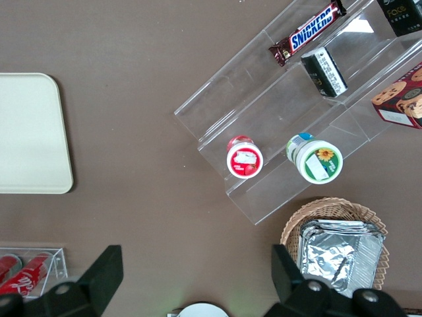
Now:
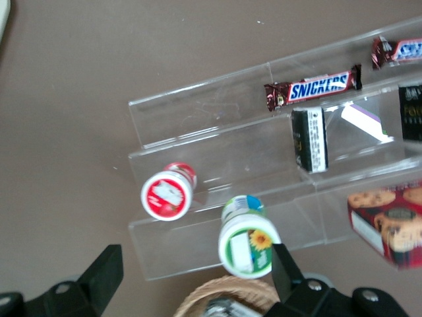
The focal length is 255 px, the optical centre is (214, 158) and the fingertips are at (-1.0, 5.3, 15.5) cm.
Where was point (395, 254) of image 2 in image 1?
[419, 120]
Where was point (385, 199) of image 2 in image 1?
[399, 88]
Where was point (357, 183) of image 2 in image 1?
[374, 87]
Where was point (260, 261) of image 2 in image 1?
[331, 167]
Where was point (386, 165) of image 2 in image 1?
[391, 63]
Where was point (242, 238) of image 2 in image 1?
[313, 158]
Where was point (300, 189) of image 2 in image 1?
[333, 111]
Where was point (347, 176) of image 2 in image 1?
[364, 85]
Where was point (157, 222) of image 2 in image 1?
[246, 181]
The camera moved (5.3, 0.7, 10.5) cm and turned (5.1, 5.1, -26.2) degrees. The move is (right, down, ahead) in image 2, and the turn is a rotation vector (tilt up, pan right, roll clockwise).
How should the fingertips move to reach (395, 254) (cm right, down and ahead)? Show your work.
Same point in image 1: (419, 120)
Lens distortion: small
With the camera's turn undone = (419, 120) rotated by (-5.1, -5.1, 26.2) degrees = (377, 228)
Disparity in y = 228 - 254 = -26 px
Pixels from centre = 228 - 158 = 70 px
Depth = (focal length · move down - pixels from centre · move ahead) / disparity = (255 · 0.7 - 70 · 10.5) / (-26) = (178.5 - 735) / (-26) = -556.5 / (-26) = 21.4 cm
Right of the camera ≈ 15.4 cm
Down from the camera ≈ 8.1 cm
From the fingertips = (right, down, depth) - fingertips = (15.4, 8.1, 21.4) - (-1.0, 5.3, 15.5) = (16.4, 2.8, 5.9) cm
Would closing now pinch that exact spot? no
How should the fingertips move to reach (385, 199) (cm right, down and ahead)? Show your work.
Same point in image 1: (399, 88)
Lens distortion: small, but the parallax is too slight for a reliable depth
Depth by eye ≈ 26.1 cm
Right of the camera ≈ 17.8 cm
Down from the camera ≈ 4.2 cm
From the fingertips = (right, down, depth) - fingertips = (17.8, 4.2, 26.1) - (-1.0, 5.3, 15.5) = (18.8, -1.1, 10.6) cm
Would closing now pinch that exact spot? no
